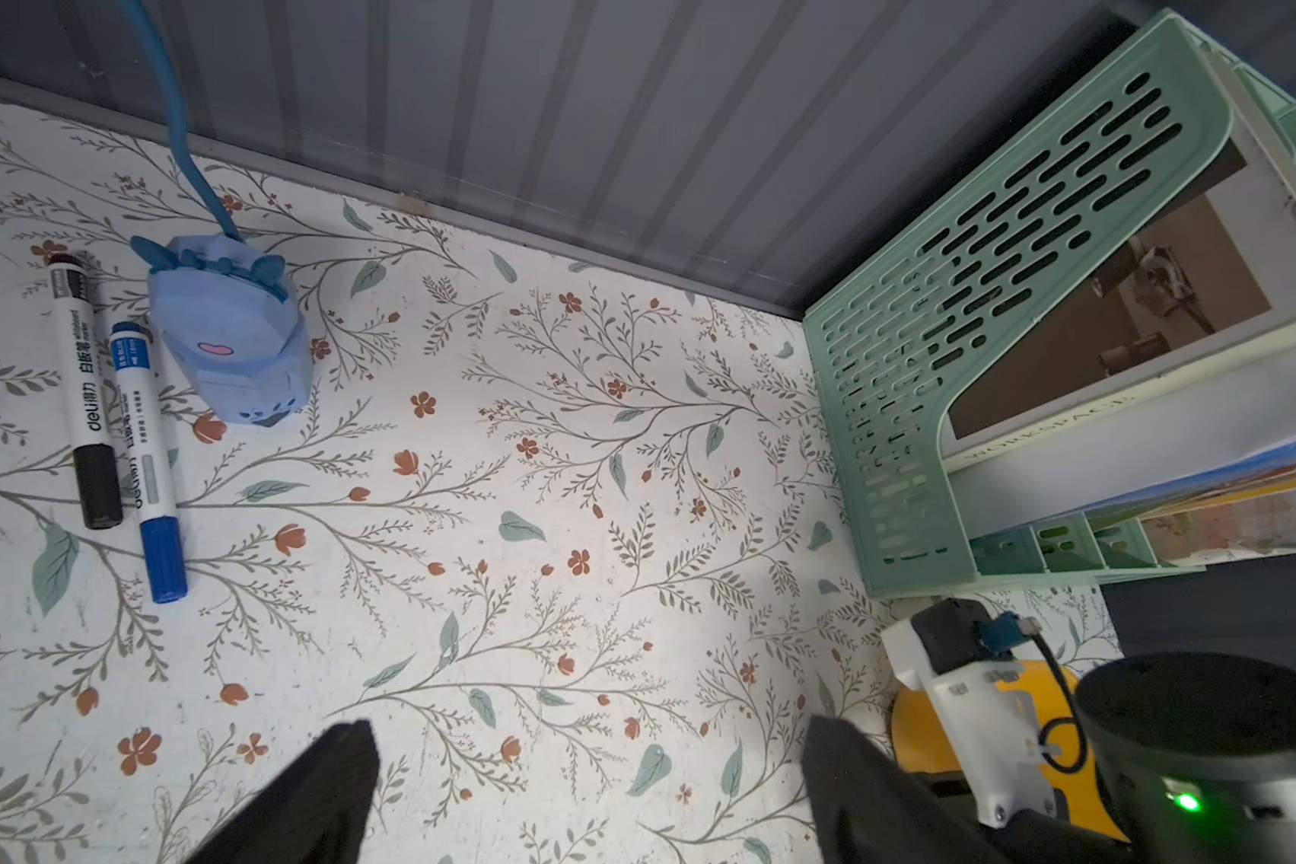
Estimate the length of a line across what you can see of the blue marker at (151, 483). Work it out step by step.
Physical span ≈ 14.0 cm
Edges: (126, 322), (170, 601)
Span in pixels = √((170 - 126)² + (601 - 322)²) = 282 px
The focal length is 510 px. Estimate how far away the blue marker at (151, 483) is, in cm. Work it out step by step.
Depth = focal length × physical span / span in pixels = 510 × 14.0 / 282 = 25.3 cm
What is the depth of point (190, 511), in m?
0.266
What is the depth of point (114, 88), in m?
0.331
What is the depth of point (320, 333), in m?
0.322
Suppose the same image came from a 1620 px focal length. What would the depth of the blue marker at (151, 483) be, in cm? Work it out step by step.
Depth = focal length × physical span / span in pixels = 1620 × 14.0 / 282 = 80.4 cm
